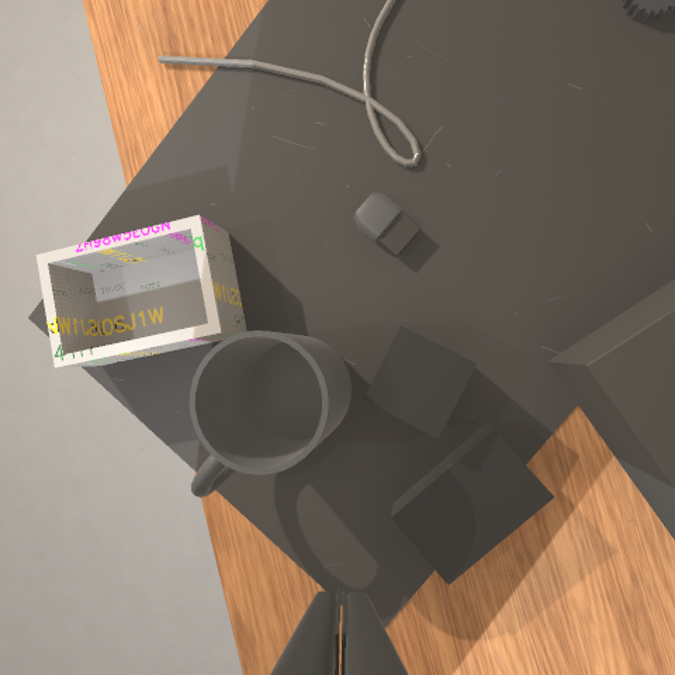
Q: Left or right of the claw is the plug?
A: right
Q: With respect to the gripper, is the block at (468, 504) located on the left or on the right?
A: right
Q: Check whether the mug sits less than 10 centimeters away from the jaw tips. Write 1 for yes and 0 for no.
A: 0
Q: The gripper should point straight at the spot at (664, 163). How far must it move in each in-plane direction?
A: 19.2 centimeters to the right, 16.4 centimeters up
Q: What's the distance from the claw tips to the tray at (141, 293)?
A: 26.6 centimeters
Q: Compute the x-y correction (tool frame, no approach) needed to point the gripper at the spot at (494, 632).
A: 9.2 centimeters to the right, 12.1 centimeters down
